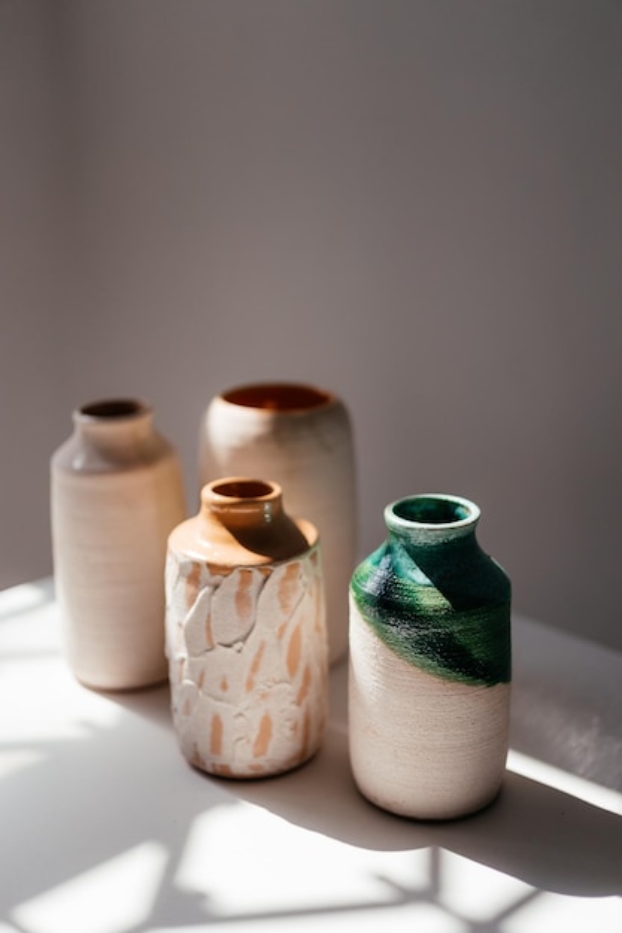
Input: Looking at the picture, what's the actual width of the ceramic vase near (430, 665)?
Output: 8.0 cm or so.
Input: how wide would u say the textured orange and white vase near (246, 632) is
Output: roughly 8.2 cm
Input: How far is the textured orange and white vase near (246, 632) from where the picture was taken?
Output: 97.2 cm.
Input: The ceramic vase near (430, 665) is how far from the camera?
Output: About 92.8 cm.
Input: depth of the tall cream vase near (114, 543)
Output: 105.9 cm.
